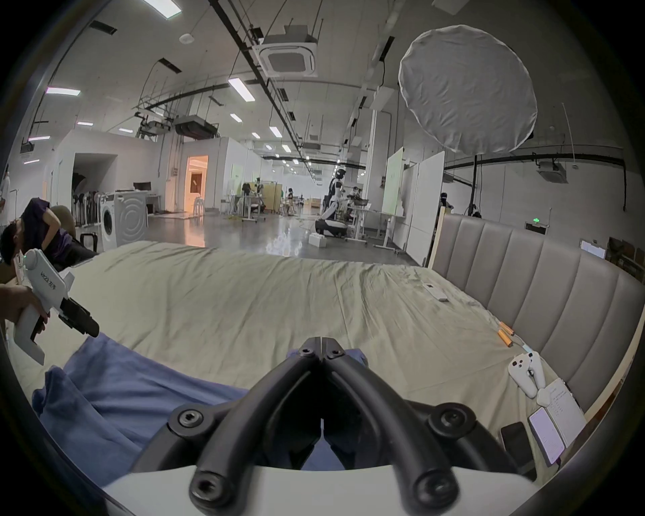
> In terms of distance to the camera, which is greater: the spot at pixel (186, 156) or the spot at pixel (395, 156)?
the spot at pixel (186, 156)
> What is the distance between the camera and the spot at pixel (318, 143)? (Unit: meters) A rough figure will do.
6.9 metres
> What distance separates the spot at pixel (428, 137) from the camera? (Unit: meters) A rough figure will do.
5.3 metres
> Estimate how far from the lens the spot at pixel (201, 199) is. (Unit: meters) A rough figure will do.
5.6 metres
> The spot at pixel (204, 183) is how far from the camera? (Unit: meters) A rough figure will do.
6.0 metres
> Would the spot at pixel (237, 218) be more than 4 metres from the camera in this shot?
yes
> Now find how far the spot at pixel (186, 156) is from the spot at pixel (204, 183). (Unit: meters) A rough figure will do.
1.5 metres
